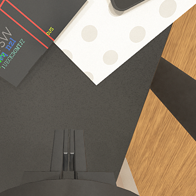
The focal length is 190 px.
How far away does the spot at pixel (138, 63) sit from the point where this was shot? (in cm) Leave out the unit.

23.7

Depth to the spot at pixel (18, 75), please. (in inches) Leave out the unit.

8.2

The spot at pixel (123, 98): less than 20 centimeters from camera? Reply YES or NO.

NO

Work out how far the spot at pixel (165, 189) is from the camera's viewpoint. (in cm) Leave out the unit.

195.6

